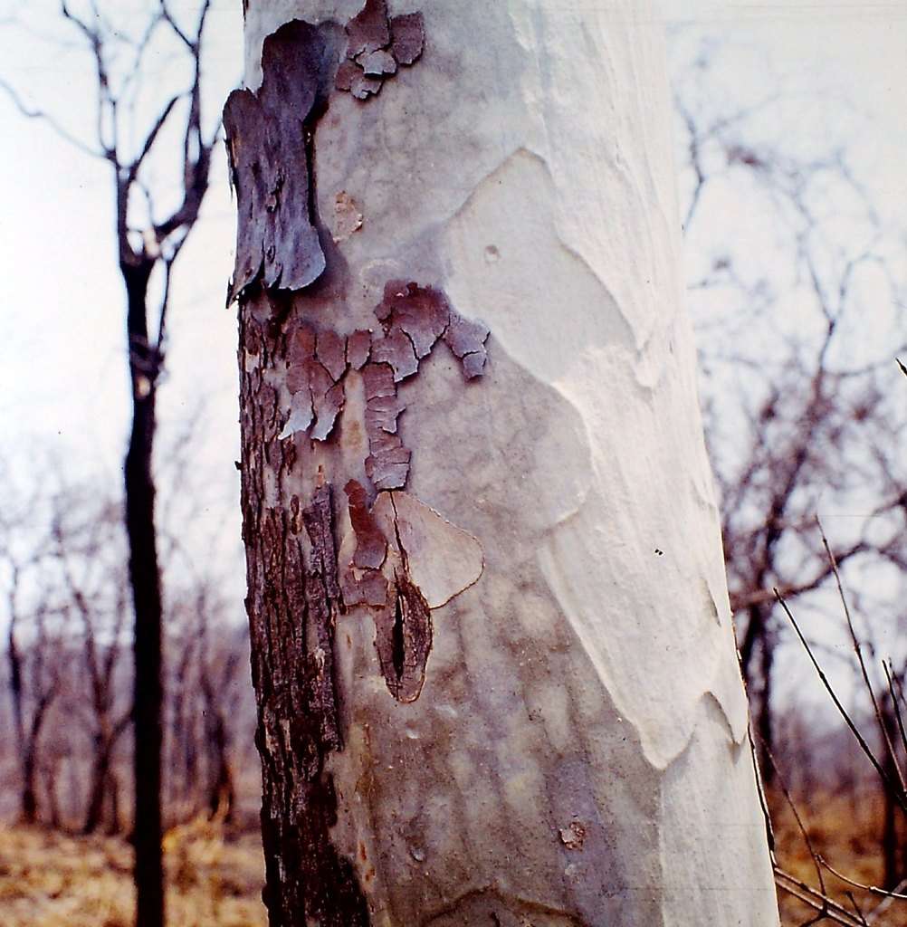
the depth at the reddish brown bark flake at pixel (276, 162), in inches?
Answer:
30.5 in.
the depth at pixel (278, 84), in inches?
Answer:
30.5 in.
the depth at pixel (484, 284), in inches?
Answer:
28.4 in.
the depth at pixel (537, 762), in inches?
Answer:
27.0 in.
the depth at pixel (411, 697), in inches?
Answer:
27.7 in.
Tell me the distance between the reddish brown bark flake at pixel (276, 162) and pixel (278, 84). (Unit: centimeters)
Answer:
They're about 5.3 cm apart.
